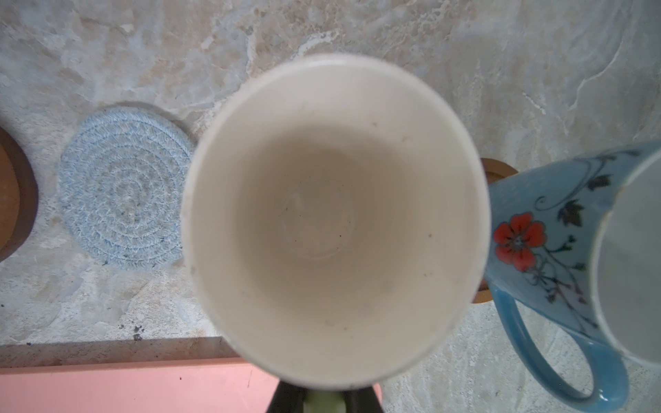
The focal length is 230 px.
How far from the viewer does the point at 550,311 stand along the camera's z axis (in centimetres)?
10.3

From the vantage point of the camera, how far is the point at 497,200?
131 mm

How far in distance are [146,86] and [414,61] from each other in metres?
0.203

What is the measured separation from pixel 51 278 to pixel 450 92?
0.335m

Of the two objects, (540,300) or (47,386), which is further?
(47,386)

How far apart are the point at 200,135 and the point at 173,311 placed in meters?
0.129

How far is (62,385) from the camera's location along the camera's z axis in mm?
176

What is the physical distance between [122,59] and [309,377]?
227mm

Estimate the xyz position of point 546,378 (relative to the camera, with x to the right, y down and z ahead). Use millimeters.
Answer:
(131, 83, 132)

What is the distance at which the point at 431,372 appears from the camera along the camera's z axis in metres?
0.205

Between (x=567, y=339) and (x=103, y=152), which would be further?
(x=567, y=339)

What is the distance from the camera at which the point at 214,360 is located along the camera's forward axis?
0.603 ft

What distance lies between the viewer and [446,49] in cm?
18.5

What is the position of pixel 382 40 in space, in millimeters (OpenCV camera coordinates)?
(50, -132, 180)

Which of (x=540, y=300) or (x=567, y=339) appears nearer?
(x=540, y=300)

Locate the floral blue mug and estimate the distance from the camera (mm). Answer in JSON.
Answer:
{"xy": [536, 243], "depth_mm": 101}

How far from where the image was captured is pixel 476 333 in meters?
0.207

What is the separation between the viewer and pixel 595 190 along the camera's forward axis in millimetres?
86
